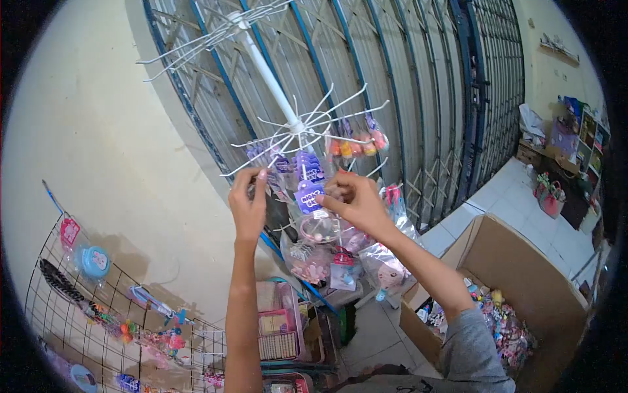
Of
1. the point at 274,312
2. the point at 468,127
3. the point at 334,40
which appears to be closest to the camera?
the point at 334,40

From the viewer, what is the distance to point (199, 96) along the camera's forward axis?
1.951 feet

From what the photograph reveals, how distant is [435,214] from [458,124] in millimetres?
747

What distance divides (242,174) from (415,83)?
0.895 metres

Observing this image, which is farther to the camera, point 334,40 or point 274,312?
point 274,312

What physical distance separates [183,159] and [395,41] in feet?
3.216

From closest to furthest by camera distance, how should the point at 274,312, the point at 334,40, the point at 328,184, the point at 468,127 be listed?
1. the point at 328,184
2. the point at 334,40
3. the point at 274,312
4. the point at 468,127

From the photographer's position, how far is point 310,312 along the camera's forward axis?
36.83 inches

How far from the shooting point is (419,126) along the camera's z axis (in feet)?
2.896

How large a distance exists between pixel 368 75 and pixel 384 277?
30.91 inches

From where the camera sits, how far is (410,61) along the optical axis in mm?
692

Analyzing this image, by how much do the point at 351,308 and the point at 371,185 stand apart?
1367 mm

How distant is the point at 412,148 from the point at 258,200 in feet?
3.282

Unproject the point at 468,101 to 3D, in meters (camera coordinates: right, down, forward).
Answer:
(0.981, -0.561, 0.854)

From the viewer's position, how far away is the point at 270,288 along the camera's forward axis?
784 millimetres

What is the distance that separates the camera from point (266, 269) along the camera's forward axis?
2.886 ft

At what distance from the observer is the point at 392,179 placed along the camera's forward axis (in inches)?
43.01

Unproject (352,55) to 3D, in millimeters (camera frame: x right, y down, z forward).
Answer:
(162, -518, 626)

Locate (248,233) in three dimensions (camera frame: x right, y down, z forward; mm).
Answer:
(-86, 58, 272)

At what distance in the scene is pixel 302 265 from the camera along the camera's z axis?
0.534 m

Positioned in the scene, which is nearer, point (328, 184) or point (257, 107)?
point (328, 184)

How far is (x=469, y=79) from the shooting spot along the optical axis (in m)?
0.768

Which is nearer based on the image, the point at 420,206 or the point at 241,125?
the point at 241,125
